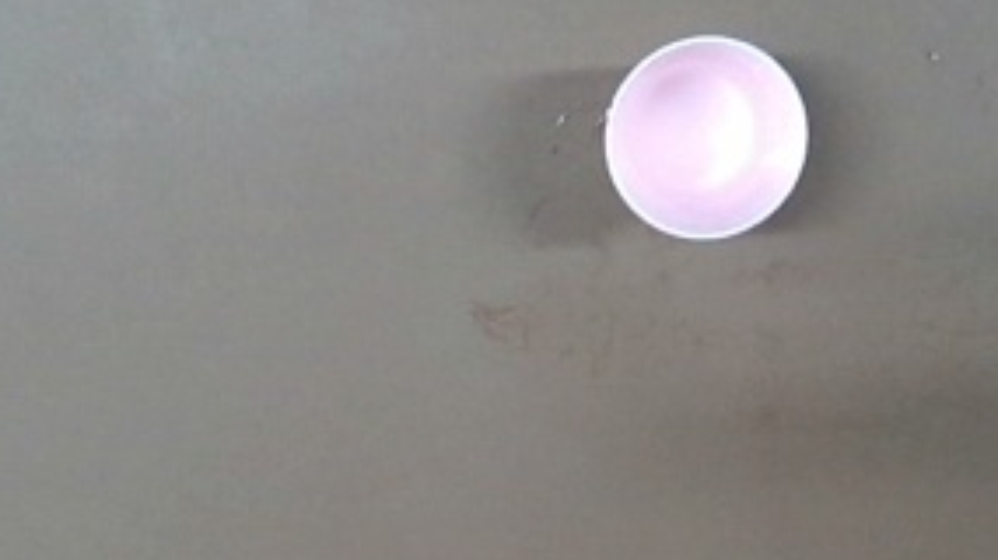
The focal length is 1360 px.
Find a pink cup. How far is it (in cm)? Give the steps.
Location: (712, 120)
Opposite edges: (707, 36), (707, 239)
Apparent size = 239 - 36 = 203 px
Real size ~ 8.2 cm
Distance = focal length * real size / apparent size = 1360 * 8.2 / 203 = 54.9 cm
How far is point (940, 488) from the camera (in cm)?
62.5
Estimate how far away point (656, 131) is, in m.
0.571
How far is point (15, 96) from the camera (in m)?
0.604
